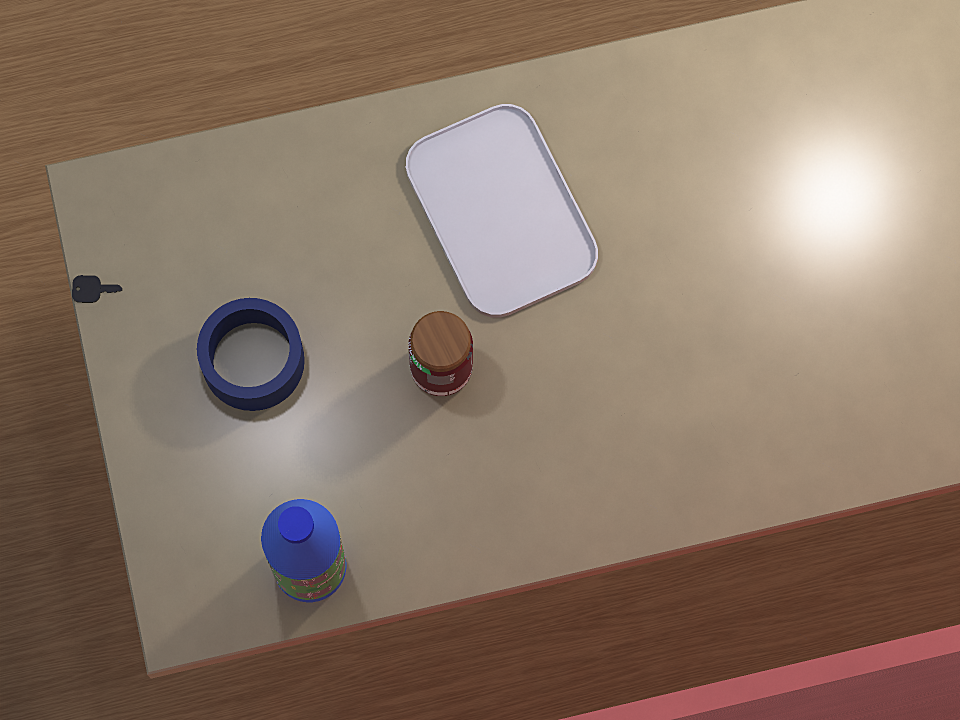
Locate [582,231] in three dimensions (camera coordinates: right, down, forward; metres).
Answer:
(0.099, -0.125, 2.331)

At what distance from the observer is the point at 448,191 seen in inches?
92.16

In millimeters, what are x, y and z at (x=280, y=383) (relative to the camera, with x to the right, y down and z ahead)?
(-186, 22, 2242)

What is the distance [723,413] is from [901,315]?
200 millimetres

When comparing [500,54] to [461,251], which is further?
[500,54]

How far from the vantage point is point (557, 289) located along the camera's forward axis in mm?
2308

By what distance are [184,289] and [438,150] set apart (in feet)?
0.926

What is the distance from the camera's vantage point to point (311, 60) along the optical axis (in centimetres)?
310.3

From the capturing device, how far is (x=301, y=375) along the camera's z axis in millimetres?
2290

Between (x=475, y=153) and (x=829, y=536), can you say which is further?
(x=829, y=536)

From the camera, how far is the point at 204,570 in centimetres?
224.4

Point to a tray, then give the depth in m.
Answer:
(501, 210), 2.336 m

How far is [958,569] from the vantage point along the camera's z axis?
2.937m

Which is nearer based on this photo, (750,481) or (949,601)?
(750,481)

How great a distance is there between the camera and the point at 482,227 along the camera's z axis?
2.331 metres

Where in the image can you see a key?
[90,288]

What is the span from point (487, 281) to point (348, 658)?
748mm

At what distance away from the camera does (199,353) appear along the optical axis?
2249 millimetres

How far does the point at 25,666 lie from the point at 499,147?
974 mm
